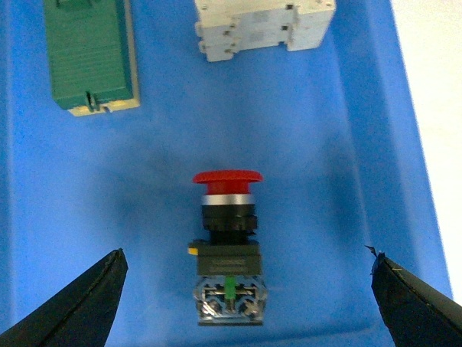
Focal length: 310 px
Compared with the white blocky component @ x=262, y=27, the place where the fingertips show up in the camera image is lower.
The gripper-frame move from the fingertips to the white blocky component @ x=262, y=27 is 0.018 m to the right, 0.062 m up and 0.121 m forward.
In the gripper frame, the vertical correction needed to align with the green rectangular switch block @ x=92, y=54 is 0.049 m up.
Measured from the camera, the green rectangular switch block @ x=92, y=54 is 0.170 m away.
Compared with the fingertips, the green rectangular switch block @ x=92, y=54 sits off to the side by 0.079 m to the left.
